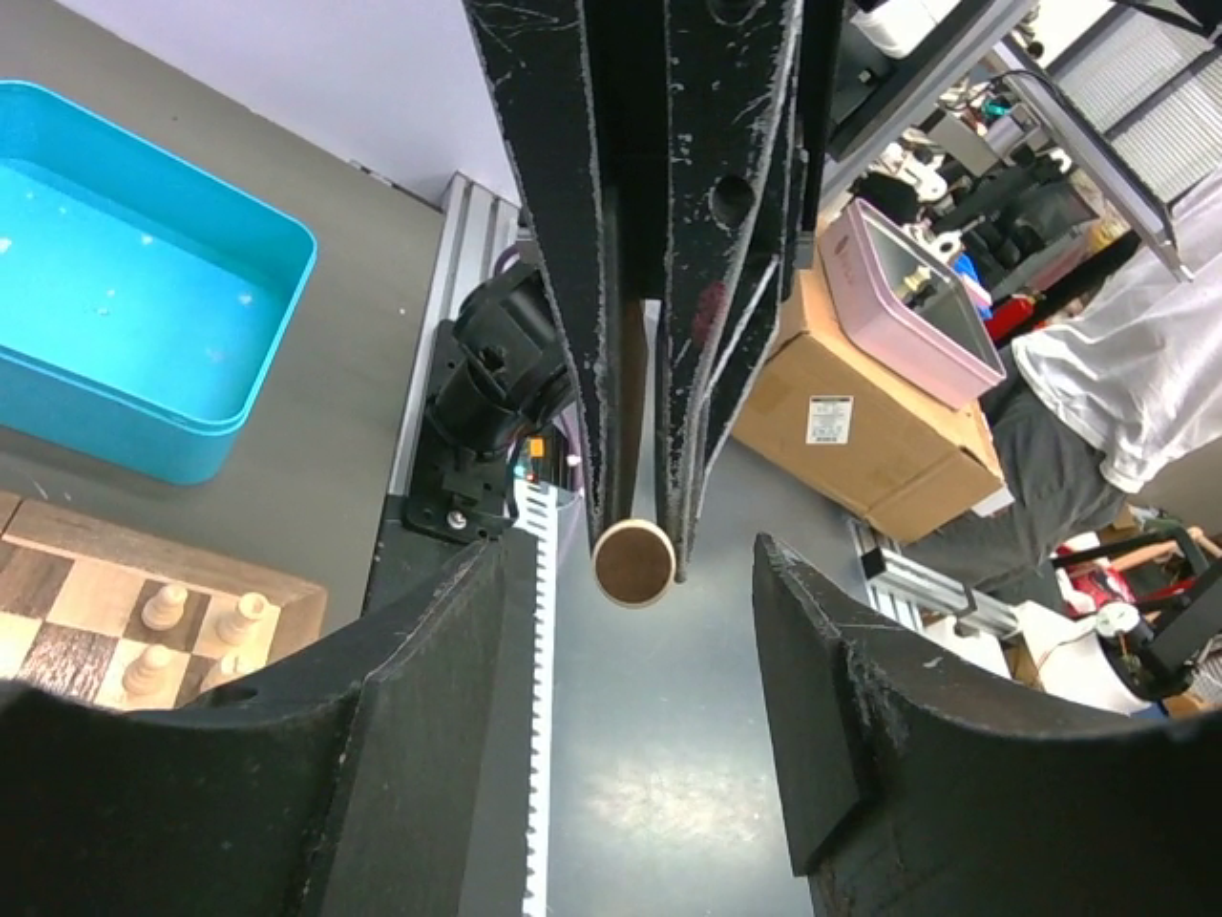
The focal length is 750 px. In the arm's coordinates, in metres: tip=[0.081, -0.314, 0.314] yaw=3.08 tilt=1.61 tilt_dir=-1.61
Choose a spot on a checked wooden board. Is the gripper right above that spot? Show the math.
Checked wooden board: pixel (79, 574)
Where the gripper would land: (625, 555)
Error right in the picture ≈ -0.117 m
Error up in the picture ≈ 0.100 m, ignoring height (the point only appears below the landing spot because of the viewpoint)
Picture right, in the arm's axes = (cos(yaw), sin(yaw)) = (cos(3.08), sin(3.08)) = (-0.998, 0.062)
Picture up, in the arm's axes = (-sin(yaw), cos(yaw)) = (-0.062, -0.998)
Move = error right × picture right + error up × picture up = -0.117 × (-0.998, 0.062) + 0.100 × (-0.062, -0.998) = (0.111, -0.107) m
Target = tip + move = (0.081, -0.314) + (0.111, -0.107) = (0.192, -0.421) m
Length of the move = √(0.111² + (-0.107)²) = 0.154 m
Lined up (within 0.02 m)? 0.154 ≥ 0.02, so no
